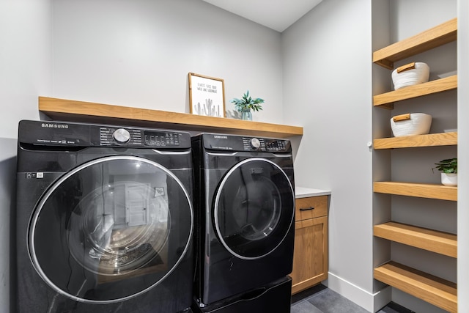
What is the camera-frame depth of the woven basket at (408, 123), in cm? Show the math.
Edge pixels: (390, 125), (431, 122)
Real span across the view ~ 27.3 cm
Span in pixels = sqrt((431 - 390)**2 + (125 - 122)**2) = 41 px
Focal length ~ 220 px
Depth = focal length * real span / span in pixels = 220 * 27.3 / 41 = 146.5 cm
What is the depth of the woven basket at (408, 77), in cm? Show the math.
Edge pixels: (391, 79), (429, 69)
Real span across the view ~ 26.1 cm
Span in pixels = sqrt((429 - 391)**2 + (79 - 69)**2) = 39 px
Depth = focal length * real span / span in pixels = 220 * 26.1 / 39 = 147.2 cm
